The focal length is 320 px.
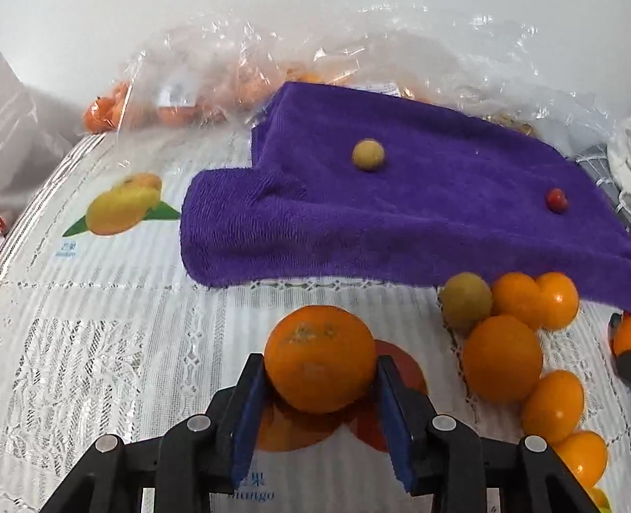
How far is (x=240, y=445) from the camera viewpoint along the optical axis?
6.9cm

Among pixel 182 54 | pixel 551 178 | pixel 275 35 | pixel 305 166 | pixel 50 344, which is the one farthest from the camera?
pixel 275 35

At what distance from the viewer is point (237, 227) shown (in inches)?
5.15

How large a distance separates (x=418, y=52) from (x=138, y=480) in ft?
1.399

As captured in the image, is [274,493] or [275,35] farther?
[275,35]

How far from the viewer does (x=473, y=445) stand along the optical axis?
0.060 m

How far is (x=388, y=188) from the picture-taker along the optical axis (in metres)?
0.213

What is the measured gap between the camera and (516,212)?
224 millimetres

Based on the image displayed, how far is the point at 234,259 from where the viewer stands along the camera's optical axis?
14.2cm

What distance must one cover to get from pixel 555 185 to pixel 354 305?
0.272 meters

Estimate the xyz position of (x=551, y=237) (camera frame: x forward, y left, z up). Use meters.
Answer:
(0.210, -0.196, 0.020)

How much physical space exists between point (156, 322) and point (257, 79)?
0.813ft

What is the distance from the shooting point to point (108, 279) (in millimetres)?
144

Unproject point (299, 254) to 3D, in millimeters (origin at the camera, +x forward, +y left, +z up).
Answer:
(144, 7, 1)

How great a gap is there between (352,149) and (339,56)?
0.136 meters

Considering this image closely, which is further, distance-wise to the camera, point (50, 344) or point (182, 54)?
point (182, 54)

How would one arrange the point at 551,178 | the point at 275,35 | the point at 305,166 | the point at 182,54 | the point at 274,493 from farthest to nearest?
the point at 275,35 → the point at 551,178 → the point at 182,54 → the point at 305,166 → the point at 274,493

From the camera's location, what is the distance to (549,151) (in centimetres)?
29.1

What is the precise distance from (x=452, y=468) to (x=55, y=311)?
184 mm

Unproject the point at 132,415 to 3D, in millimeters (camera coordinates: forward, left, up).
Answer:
(99, 74, -61)

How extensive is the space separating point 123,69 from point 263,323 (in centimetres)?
31.0

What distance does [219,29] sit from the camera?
0.816 feet
